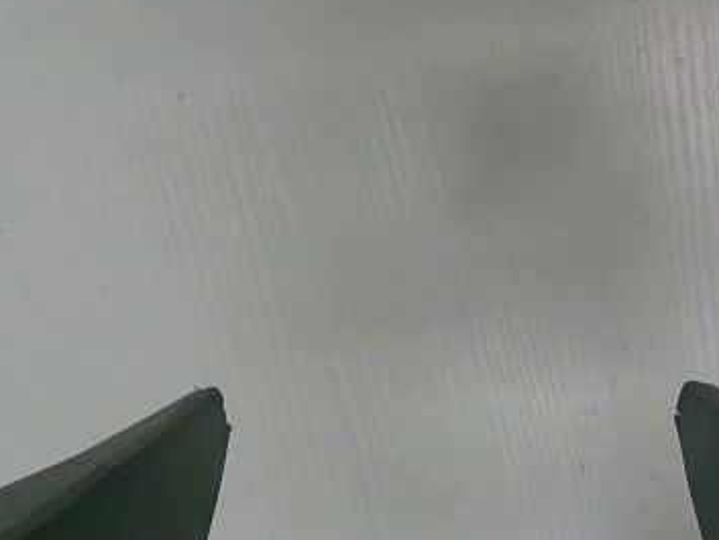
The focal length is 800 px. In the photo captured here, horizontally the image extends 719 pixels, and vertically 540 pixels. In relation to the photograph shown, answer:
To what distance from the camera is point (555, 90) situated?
0.887 ft

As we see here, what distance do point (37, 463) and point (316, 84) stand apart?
0.207 meters

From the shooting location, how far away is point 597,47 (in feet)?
0.866

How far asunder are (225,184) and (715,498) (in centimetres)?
22.6

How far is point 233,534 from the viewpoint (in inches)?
13.52

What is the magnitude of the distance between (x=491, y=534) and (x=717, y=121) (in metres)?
0.181

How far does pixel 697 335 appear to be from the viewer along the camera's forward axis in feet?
0.905

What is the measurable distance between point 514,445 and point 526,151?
0.113 meters

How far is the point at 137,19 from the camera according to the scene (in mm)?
303

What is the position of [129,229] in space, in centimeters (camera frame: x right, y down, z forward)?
(-8.9, -1.5, 32.3)

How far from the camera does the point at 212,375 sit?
32.8 cm

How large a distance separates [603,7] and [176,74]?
0.155 meters

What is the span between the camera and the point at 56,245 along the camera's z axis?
333 mm

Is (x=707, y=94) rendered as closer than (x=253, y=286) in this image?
Yes

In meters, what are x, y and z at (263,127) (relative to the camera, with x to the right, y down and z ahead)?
(-0.034, -0.052, 0.300)

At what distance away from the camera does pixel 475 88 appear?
277 mm

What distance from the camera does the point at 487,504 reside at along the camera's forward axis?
12.25 inches

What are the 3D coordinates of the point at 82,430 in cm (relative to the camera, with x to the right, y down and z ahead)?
(-11.7, 6.9, 34.9)

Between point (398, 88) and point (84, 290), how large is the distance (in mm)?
152
